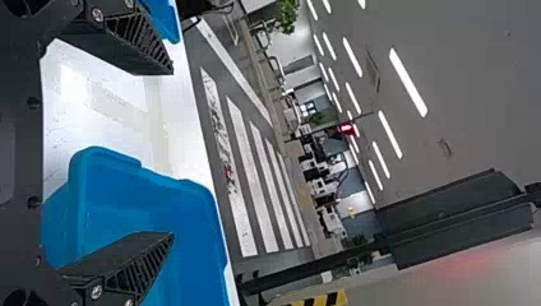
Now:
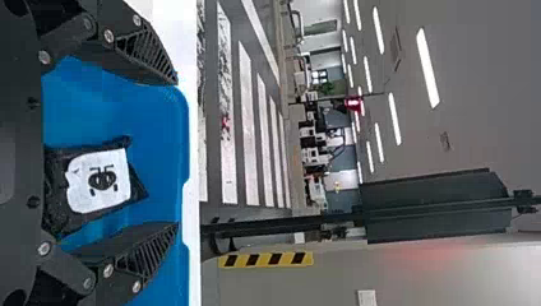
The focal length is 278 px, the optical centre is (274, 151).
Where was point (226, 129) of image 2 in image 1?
[231, 182]
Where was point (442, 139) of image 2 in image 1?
[441, 146]
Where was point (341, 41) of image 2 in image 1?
[320, 72]
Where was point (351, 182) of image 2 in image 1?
[364, 204]
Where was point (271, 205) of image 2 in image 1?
[290, 248]
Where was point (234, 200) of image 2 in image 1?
[253, 252]
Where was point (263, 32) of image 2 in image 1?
[246, 81]
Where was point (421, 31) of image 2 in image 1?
[392, 50]
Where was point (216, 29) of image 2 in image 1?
[204, 92]
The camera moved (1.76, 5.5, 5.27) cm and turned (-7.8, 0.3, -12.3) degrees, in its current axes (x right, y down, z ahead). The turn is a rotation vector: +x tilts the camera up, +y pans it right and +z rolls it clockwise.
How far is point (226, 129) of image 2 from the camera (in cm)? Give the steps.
Same point in image 1: (231, 182)
Lens distortion: small
Corrected for the turn = (231, 182) rotated by (7.8, -0.3, 12.3) degrees = (228, 134)
Parallax in y = 134 - 129 = 5 px, too small to triangulate
Estimated depth ≈ 290.8 cm
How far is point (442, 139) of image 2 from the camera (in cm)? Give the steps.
Same point in image 1: (441, 146)
Lens distortion: small
Corrected for the turn = (441, 146) rotated by (7.8, -0.3, 12.3) degrees = (441, 144)
Parallax in y = 144 - 139 = 5 px, too small to triangulate
Estimated depth ≈ 408.6 cm
